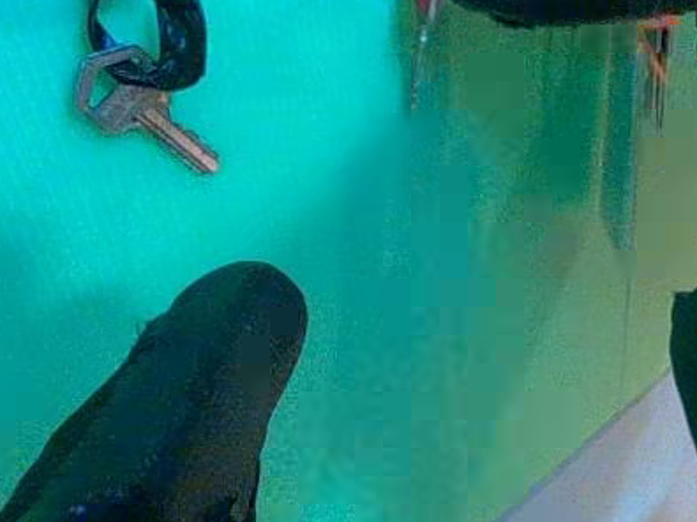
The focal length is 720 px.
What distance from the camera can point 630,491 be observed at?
0.46 m

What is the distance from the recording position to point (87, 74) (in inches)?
6.13

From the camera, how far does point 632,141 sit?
30.2cm

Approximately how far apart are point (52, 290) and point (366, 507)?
0.16 meters

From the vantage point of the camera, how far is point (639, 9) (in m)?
0.18

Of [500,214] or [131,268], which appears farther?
[500,214]

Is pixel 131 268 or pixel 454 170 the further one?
pixel 454 170

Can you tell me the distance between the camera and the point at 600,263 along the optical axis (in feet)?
1.06

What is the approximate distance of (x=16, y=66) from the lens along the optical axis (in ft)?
0.49

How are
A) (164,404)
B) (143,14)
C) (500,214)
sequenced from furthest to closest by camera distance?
1. (500,214)
2. (143,14)
3. (164,404)

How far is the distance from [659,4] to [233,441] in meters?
0.16

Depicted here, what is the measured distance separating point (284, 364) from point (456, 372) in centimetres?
19.5

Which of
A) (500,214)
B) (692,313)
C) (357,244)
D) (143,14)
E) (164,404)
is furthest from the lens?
(500,214)

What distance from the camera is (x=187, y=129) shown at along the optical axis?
0.569 feet

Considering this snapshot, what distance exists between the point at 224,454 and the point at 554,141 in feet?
0.74

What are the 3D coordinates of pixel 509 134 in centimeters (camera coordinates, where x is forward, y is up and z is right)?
(25.3, 4.5, 5.8)

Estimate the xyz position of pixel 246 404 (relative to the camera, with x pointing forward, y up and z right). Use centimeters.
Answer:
(8.3, -1.6, -1.1)

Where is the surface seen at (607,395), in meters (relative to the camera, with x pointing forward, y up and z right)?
(0.381, -0.074, 0.141)

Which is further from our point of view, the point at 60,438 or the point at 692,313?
the point at 692,313

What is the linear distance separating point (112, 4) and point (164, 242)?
57 mm

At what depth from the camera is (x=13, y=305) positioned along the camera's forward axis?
0.540ft

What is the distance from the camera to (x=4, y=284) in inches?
6.37

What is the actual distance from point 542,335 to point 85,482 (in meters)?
0.28
